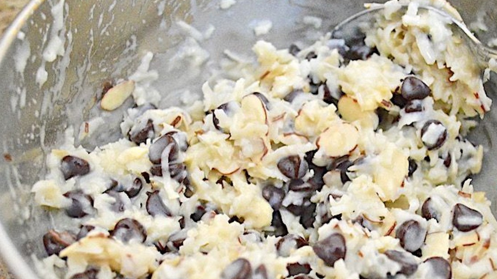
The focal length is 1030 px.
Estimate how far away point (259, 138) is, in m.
0.29
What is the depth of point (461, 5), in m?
0.31
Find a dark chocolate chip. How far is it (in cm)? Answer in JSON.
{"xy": [239, 278], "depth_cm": 24.5}
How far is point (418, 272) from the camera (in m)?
0.26
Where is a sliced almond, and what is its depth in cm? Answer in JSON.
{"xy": [391, 173], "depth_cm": 29.2}
